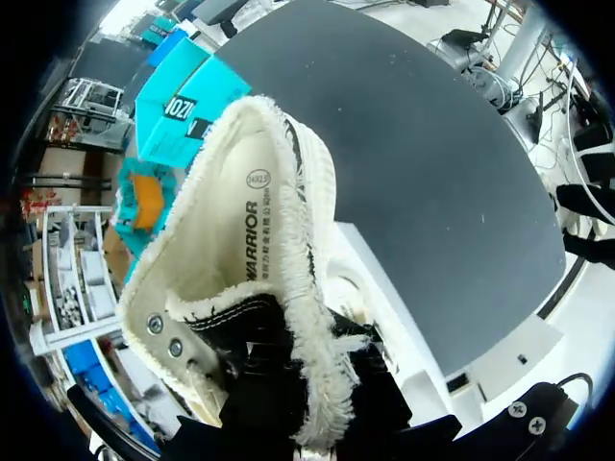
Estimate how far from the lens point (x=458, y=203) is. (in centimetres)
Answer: 27.5
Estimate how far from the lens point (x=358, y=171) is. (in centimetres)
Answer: 32.8
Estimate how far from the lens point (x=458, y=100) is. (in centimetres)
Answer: 25.2
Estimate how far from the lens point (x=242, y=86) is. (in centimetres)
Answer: 36.0
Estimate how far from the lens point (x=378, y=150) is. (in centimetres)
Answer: 31.5
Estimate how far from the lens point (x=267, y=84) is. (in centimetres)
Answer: 37.6
